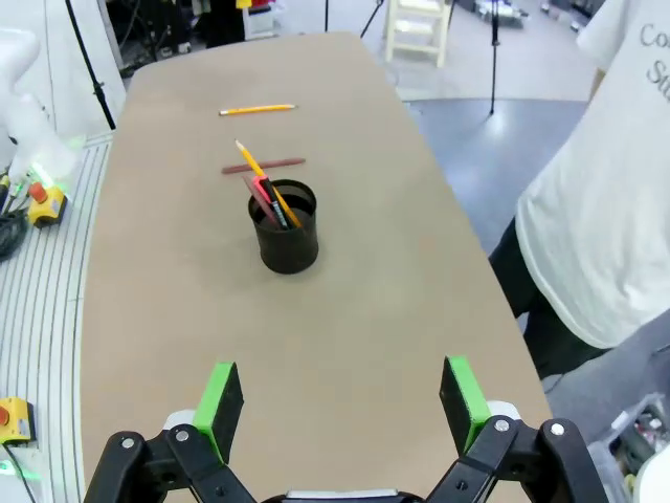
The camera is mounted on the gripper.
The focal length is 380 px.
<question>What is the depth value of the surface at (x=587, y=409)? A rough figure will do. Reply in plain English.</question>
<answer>That's 1.3 meters.</answer>
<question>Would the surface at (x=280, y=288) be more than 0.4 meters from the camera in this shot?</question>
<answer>Yes</answer>
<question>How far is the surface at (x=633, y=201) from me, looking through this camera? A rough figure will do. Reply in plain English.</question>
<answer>Around 0.4 meters.</answer>
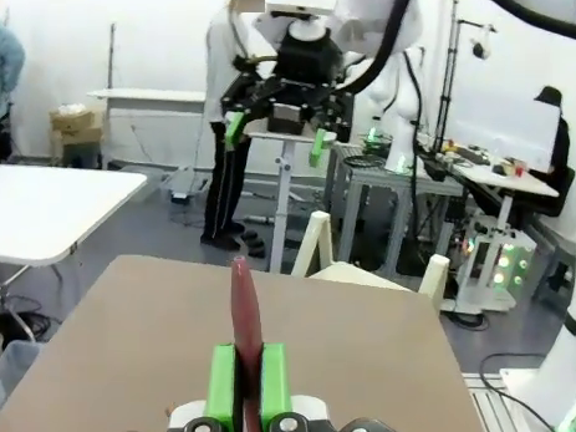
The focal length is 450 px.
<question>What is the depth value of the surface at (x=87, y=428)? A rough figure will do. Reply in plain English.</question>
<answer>That's 0.4 meters.</answer>
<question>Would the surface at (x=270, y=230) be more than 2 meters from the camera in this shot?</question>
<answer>Yes</answer>
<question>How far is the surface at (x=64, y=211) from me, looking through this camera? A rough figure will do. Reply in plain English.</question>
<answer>Around 1.0 meters.</answer>
